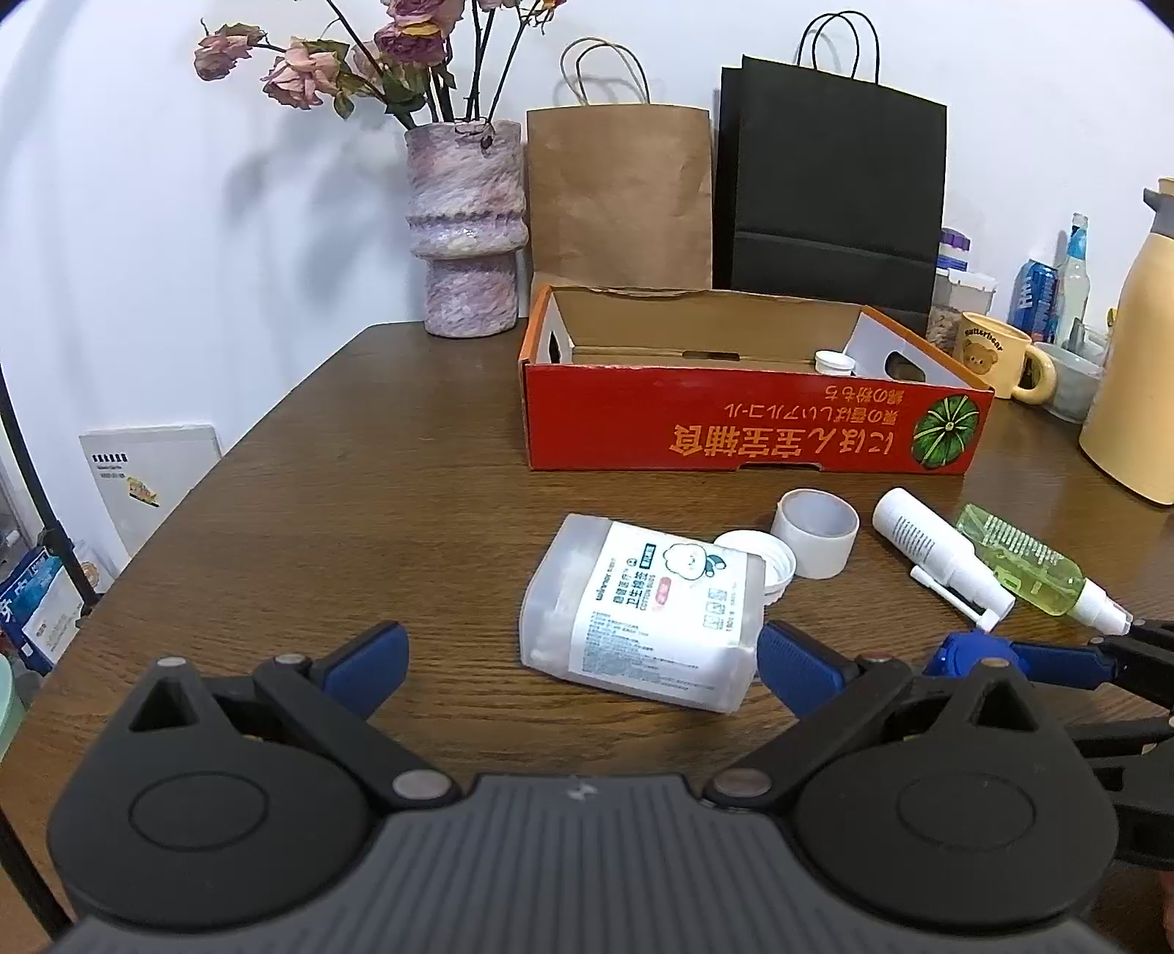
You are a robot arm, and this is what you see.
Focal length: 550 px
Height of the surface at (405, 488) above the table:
0.0 cm
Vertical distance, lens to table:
17.6 cm
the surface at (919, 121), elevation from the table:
29.5 cm
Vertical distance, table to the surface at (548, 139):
22.3 cm
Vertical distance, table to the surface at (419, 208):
15.2 cm
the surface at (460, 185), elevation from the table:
17.3 cm
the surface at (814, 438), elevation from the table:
2.7 cm
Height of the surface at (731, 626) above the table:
4.2 cm
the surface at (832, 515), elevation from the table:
1.7 cm
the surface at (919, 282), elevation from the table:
10.2 cm
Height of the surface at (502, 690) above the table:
0.0 cm
